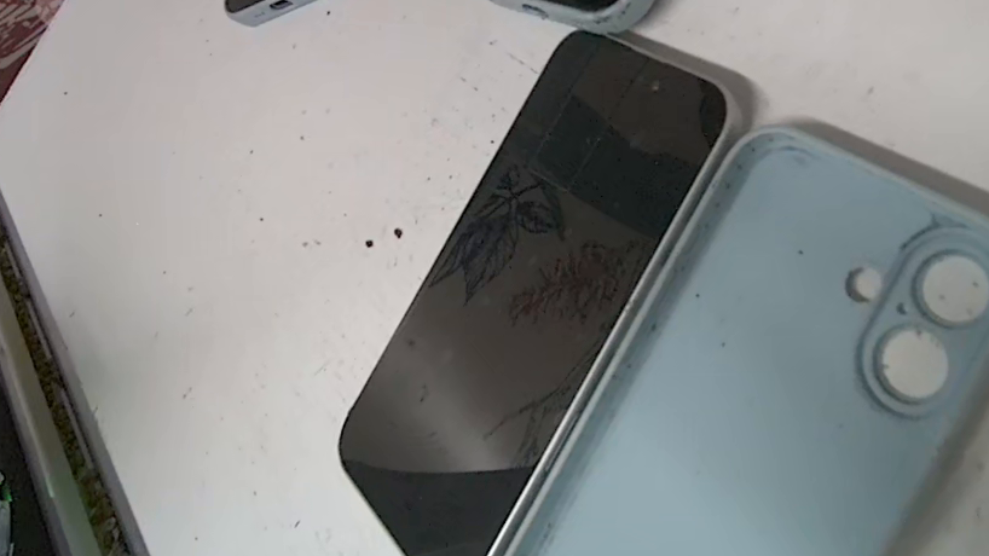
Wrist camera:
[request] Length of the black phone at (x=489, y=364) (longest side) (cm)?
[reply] 14.7 cm
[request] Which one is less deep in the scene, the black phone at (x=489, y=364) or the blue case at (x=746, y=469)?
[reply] the blue case
